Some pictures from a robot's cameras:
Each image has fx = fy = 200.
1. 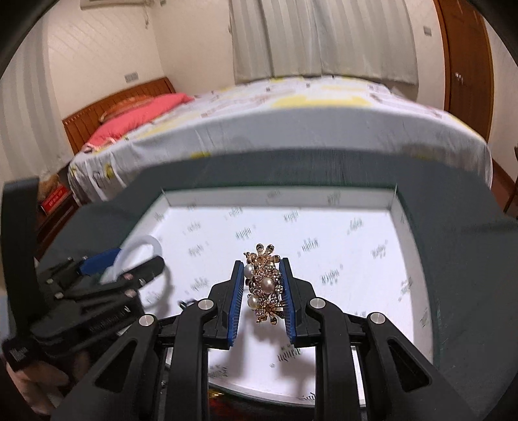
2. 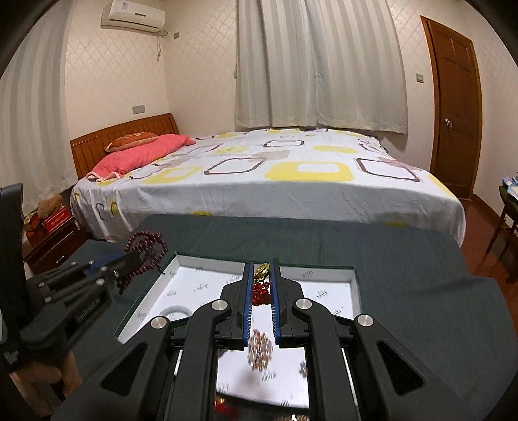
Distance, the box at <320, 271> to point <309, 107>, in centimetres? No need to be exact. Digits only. 166
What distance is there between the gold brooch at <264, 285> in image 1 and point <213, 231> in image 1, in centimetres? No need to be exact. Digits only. 15
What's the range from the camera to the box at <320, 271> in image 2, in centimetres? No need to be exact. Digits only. 30
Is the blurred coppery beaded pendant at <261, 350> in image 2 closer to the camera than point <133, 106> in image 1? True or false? true
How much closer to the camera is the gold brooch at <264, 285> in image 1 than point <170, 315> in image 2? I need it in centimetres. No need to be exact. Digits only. 16
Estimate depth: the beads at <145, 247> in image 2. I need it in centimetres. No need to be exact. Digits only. 18
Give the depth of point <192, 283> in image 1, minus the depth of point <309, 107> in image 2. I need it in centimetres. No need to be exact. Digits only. -135
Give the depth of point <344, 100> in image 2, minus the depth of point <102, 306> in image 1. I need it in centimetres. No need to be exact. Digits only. 133
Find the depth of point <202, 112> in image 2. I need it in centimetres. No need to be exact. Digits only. 191
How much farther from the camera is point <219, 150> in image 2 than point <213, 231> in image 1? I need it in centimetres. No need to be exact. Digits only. 87
